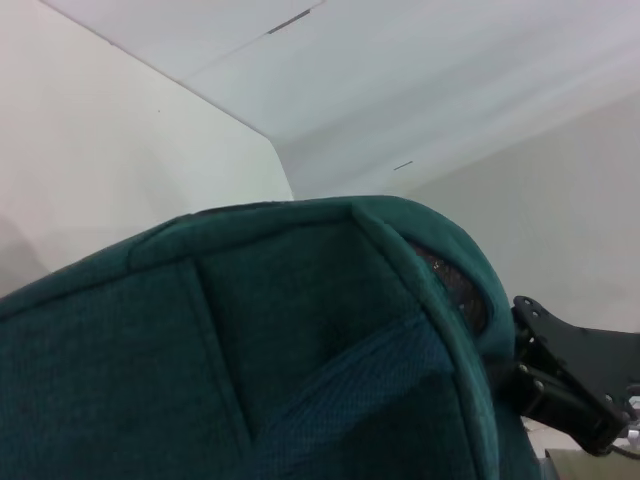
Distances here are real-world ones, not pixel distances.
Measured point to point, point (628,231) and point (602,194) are 0.111 meters apart.
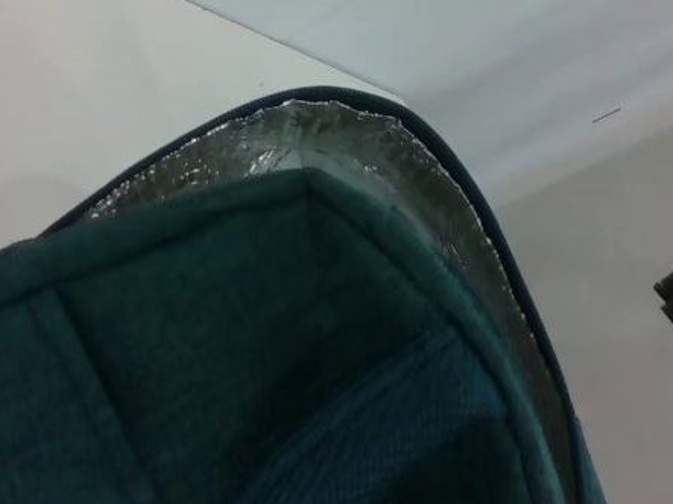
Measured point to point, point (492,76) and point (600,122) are 0.448 meters apart.
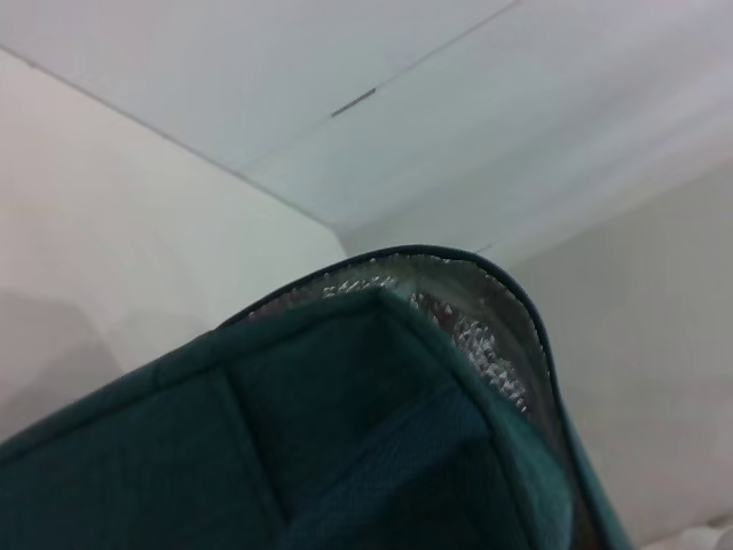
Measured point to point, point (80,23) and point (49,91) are 0.047 meters apart.
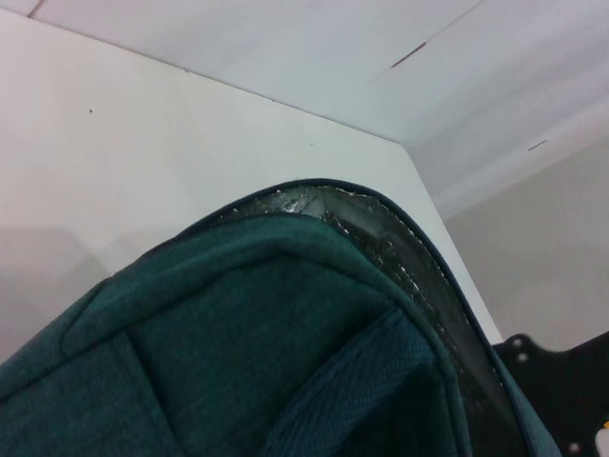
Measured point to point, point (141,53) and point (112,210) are 0.164 meters apart.
